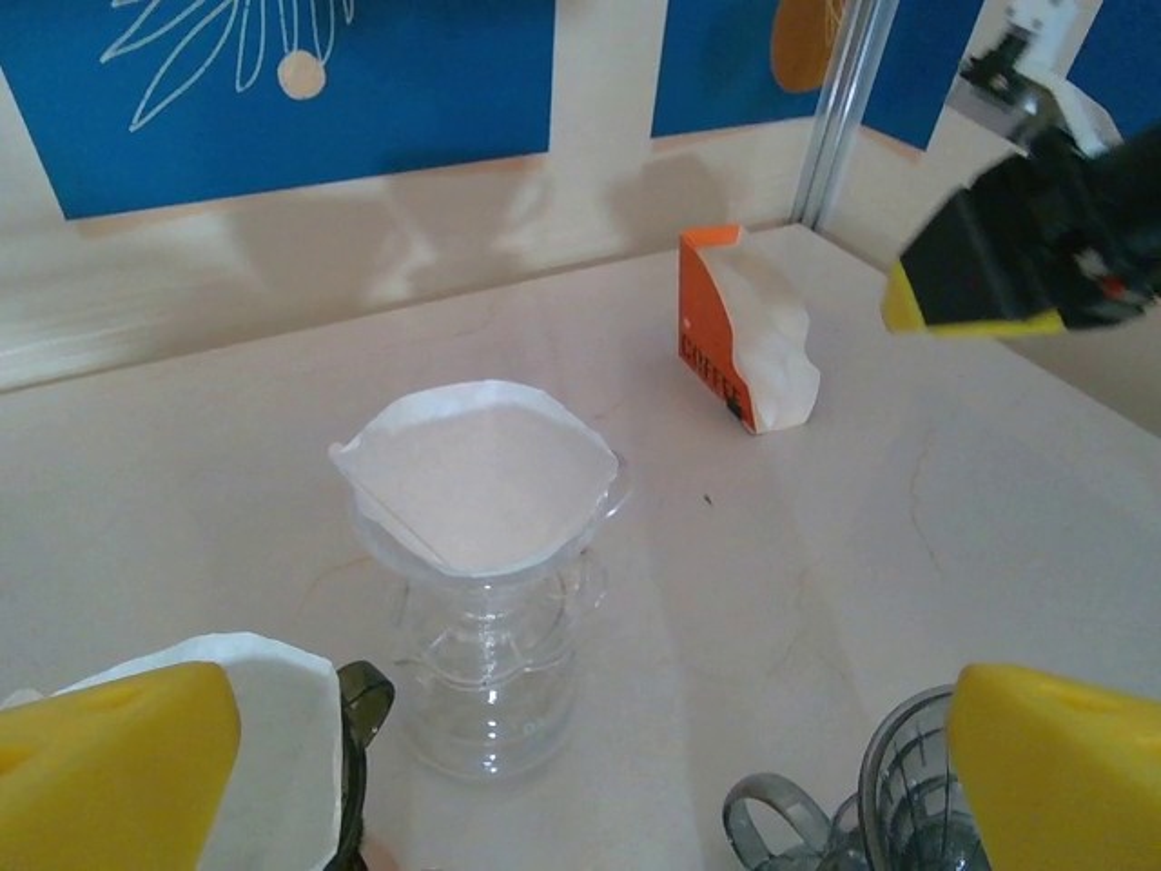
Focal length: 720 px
the white paper coffee filter width - 9 cm
3D dist the orange-and-white filter pack at (744,354) to the white paper coffee filter at (481,490) - 34 cm
the orange-and-white filter pack distance to camera - 57 cm
